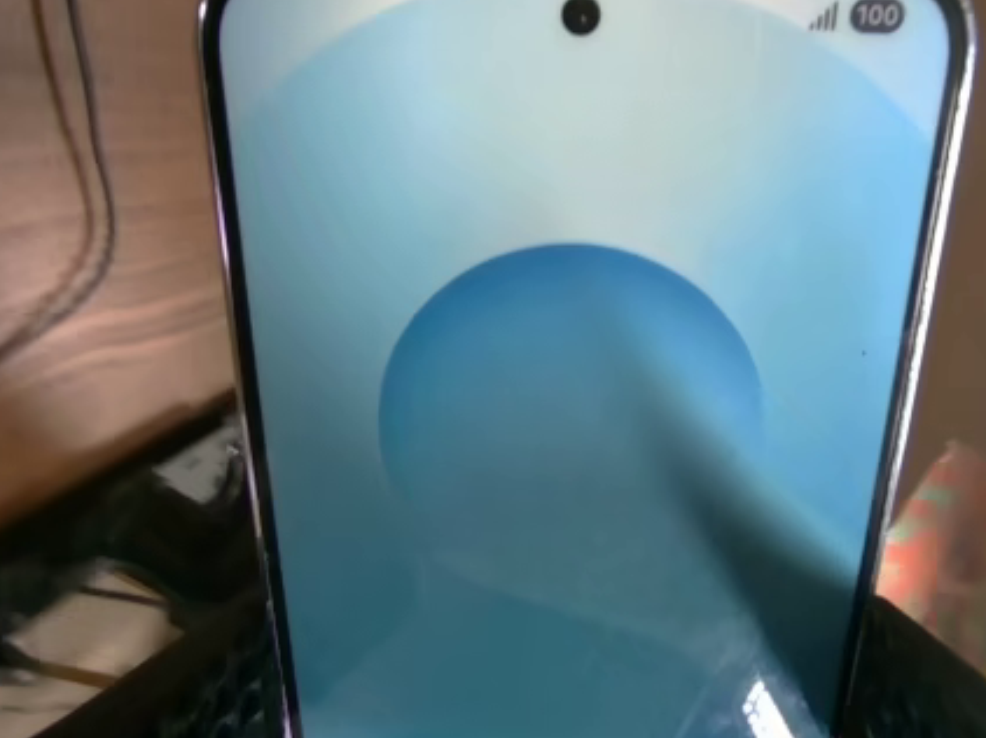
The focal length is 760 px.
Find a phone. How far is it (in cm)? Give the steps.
Pixel: (587, 162)
Endpoints: (239, 365), (914, 365)
Size in pixels = 914 - 239 = 675 px
True size: about 7.2 cm
Depth = focal length * true size / size in pixels = 760 * 7.2 / 675 = 8.1 cm
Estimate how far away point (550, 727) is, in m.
0.095
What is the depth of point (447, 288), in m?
0.079
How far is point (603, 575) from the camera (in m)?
0.089
